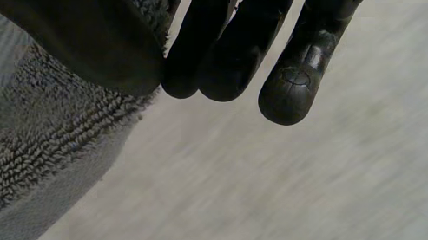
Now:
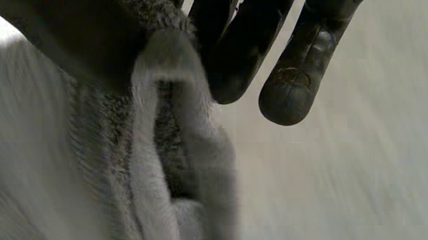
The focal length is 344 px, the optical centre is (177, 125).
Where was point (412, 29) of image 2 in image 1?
[267, 203]
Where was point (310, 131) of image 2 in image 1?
out of view
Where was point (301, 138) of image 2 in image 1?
out of view
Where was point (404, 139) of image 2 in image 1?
out of view
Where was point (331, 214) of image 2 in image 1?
out of view
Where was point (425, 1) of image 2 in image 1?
[273, 178]
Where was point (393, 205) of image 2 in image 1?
out of view
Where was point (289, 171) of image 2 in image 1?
out of view
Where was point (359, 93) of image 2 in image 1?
out of view
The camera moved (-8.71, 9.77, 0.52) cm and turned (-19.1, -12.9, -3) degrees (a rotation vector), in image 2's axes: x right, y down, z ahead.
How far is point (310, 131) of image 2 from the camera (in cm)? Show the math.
Same point in image 1: out of view, so can't triangulate
Depth: about 56.2 cm
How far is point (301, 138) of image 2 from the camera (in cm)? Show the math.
Same point in image 1: out of view, so can't triangulate
Depth: about 56.8 cm
